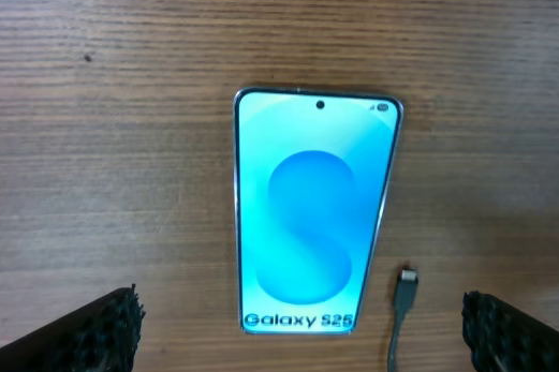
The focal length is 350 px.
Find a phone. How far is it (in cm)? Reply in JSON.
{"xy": [313, 136], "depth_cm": 14.9}
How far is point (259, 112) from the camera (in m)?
0.142
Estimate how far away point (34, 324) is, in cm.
19.9
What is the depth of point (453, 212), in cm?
18.5
